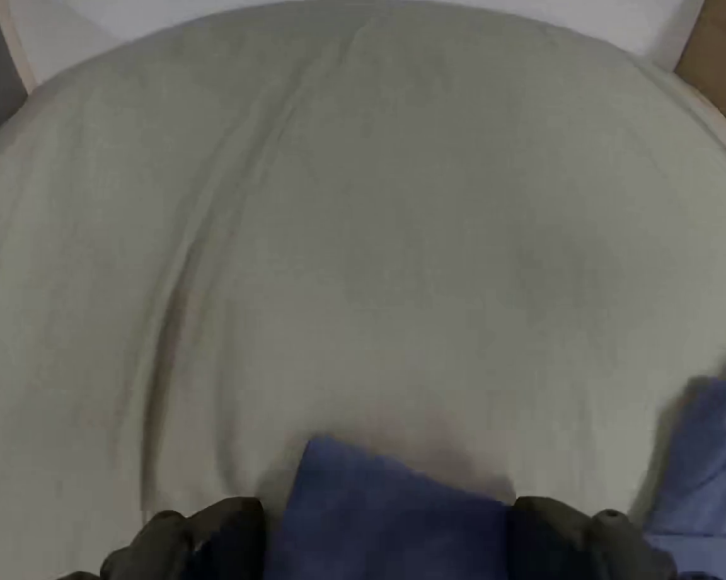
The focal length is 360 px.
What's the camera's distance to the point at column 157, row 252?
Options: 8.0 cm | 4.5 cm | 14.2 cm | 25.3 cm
14.2 cm
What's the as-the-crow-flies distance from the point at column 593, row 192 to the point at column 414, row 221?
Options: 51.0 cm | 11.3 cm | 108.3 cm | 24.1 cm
11.3 cm
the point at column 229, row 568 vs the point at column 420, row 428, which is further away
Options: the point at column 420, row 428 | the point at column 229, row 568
the point at column 420, row 428
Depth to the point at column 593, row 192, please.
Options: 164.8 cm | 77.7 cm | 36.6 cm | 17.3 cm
17.3 cm
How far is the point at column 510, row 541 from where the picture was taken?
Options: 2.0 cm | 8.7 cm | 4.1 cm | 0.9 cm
8.7 cm
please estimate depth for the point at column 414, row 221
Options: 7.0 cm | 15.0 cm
15.0 cm
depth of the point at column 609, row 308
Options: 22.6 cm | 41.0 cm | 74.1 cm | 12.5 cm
12.5 cm
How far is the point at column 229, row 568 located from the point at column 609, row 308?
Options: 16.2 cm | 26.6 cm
16.2 cm
